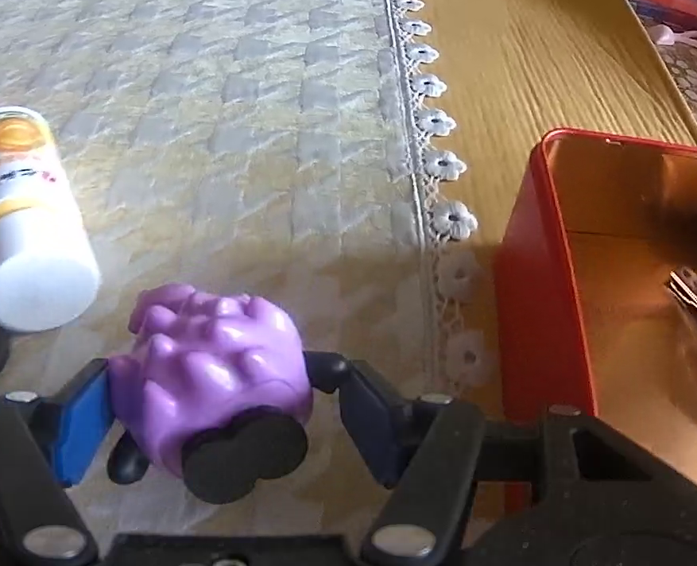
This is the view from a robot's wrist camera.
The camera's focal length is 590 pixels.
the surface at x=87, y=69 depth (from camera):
33.0cm
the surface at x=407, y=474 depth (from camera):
7.6cm
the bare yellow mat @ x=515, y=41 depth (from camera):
36.5cm
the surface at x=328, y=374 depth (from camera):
13.3cm
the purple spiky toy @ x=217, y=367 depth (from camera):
12.2cm
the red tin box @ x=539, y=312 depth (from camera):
17.9cm
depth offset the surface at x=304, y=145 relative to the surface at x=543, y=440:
20.0cm
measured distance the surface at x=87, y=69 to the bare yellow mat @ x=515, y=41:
28.3cm
